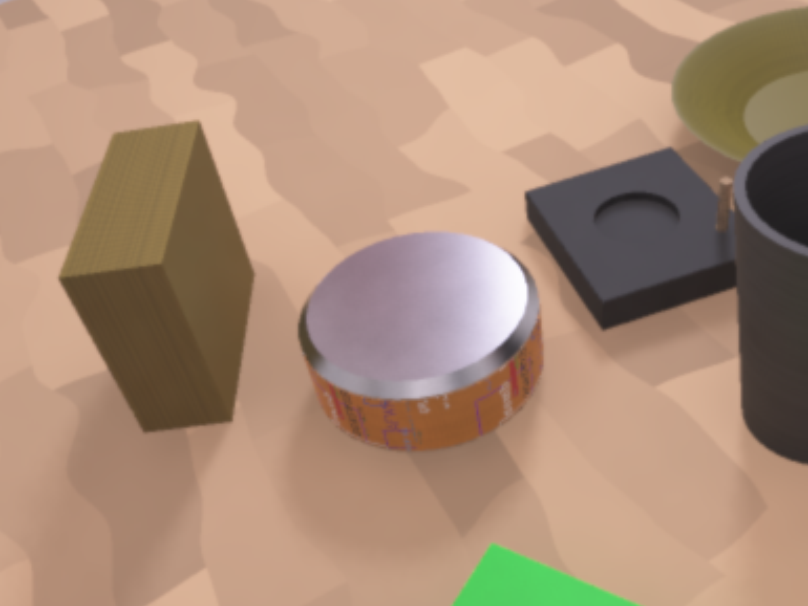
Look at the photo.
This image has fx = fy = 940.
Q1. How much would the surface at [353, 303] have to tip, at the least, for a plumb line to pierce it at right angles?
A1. 0 degrees

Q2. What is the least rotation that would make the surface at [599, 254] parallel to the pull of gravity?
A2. 90 degrees

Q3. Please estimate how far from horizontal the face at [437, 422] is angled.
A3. 90 degrees

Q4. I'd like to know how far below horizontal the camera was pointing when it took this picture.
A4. 41 degrees

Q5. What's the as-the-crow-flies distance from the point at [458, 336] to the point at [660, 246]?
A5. 4 in

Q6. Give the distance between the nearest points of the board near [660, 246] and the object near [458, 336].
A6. 1 in

